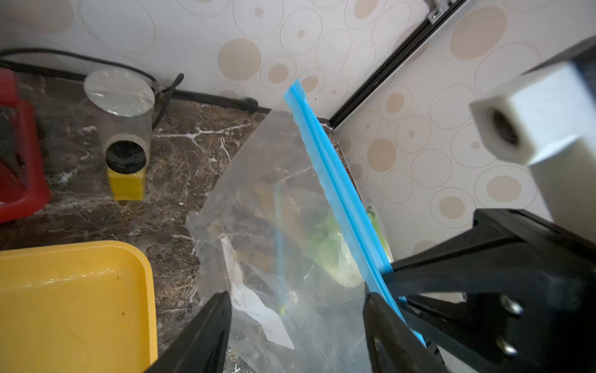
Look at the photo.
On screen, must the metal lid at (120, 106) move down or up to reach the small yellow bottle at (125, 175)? down
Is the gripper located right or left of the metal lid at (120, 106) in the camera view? right
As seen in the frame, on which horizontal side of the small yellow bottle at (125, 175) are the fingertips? right
